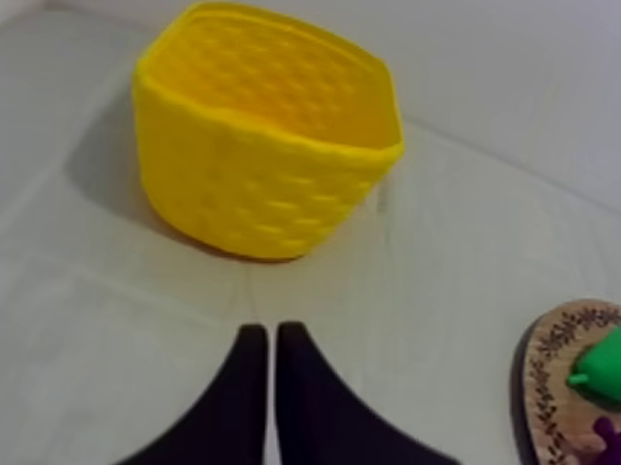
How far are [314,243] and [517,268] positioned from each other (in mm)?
238

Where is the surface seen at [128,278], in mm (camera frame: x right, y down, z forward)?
(-126, 32, 376)

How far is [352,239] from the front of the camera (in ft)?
1.627

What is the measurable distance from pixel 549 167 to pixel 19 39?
0.714 m

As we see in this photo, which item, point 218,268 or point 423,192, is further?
point 423,192

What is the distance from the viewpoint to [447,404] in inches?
14.85

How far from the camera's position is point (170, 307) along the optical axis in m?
0.369

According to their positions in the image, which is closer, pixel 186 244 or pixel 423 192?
pixel 186 244

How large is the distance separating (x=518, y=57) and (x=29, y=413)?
0.652 metres

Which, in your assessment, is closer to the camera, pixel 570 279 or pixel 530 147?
pixel 570 279

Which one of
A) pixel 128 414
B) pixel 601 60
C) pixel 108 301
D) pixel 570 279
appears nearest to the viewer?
pixel 128 414

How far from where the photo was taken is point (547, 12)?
0.616 meters

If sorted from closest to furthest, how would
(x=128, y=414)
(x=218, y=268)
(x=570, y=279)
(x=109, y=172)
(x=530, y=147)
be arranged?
1. (x=128, y=414)
2. (x=218, y=268)
3. (x=109, y=172)
4. (x=570, y=279)
5. (x=530, y=147)

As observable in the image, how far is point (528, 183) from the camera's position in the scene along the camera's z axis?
715mm

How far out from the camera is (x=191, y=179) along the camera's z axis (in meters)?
0.374

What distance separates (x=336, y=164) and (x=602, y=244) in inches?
18.86

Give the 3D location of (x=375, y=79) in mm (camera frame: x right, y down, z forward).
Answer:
(61, -141, 503)

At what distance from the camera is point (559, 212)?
68.2cm

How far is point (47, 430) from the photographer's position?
0.881 feet

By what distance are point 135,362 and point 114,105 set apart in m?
0.318

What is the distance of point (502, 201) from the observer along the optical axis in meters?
0.651

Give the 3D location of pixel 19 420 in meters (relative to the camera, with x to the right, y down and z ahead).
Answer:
(-0.158, 0.104, 0.267)

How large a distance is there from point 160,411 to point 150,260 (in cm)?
12.8
